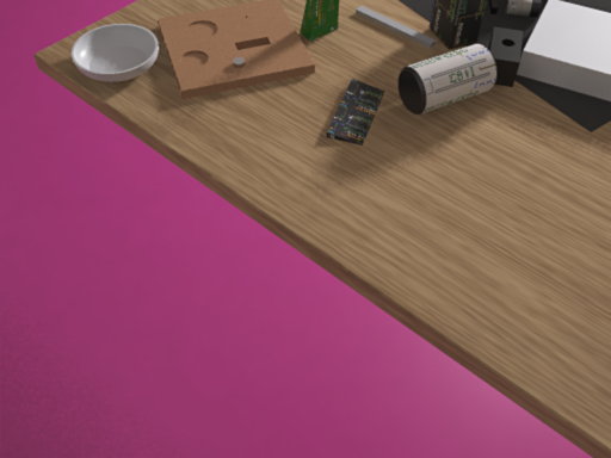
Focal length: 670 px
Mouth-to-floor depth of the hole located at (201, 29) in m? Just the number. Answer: 0.003
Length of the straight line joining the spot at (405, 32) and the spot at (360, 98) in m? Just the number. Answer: 0.174
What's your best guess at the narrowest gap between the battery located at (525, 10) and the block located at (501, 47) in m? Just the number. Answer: 0.100
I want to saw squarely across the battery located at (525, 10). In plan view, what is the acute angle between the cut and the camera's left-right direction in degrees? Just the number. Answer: 78
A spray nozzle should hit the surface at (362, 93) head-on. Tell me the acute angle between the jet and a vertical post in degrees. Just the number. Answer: 11
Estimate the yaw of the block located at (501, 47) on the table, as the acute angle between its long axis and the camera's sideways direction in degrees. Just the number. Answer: 75
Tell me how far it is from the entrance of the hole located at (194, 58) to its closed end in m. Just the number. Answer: 0.005
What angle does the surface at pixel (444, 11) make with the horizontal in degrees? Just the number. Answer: 90
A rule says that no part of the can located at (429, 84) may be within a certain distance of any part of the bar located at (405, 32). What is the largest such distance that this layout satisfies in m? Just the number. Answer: 0.077
